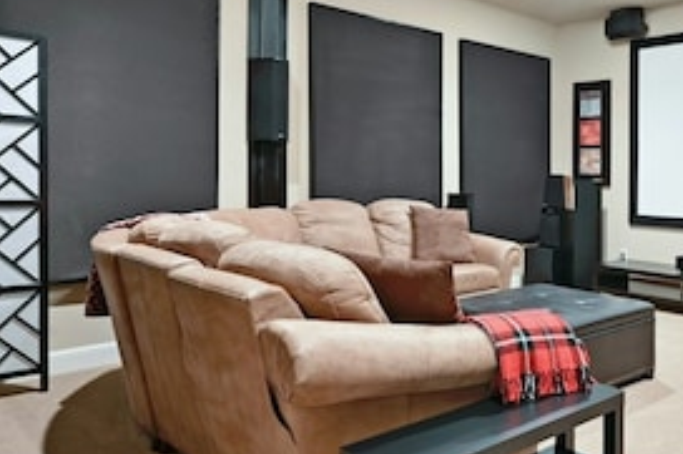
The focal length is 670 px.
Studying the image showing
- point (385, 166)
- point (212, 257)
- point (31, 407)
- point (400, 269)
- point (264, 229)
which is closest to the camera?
point (400, 269)

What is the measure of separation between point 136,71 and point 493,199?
3092 mm

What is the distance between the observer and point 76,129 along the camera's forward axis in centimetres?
404

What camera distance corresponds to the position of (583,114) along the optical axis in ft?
19.8

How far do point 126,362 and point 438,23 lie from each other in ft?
12.0

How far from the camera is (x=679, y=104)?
204 inches

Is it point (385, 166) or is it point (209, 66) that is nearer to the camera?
point (209, 66)

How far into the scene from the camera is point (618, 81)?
572cm

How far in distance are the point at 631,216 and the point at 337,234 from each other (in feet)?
9.40

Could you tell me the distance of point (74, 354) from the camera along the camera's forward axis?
4.20 metres

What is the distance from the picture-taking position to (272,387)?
1.92 m

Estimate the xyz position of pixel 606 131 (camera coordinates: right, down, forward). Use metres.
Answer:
(2.47, -0.89, 5.86)

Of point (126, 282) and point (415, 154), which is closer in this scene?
point (126, 282)

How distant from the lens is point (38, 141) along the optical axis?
3.74 m

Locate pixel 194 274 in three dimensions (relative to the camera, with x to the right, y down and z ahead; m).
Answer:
(-0.40, 0.13, 2.20)

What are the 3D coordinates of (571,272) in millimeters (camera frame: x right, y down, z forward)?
(1850, 369, 5175)

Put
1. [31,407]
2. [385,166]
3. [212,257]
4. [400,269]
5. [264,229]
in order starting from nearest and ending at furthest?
[400,269] < [212,257] < [31,407] < [264,229] < [385,166]

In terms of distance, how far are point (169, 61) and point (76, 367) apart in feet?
5.81

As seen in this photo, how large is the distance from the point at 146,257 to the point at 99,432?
1.10 meters

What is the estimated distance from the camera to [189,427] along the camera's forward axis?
2.62 meters

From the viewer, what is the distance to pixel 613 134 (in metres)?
5.81

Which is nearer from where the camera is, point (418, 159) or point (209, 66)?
point (209, 66)

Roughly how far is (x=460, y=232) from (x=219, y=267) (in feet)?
9.03
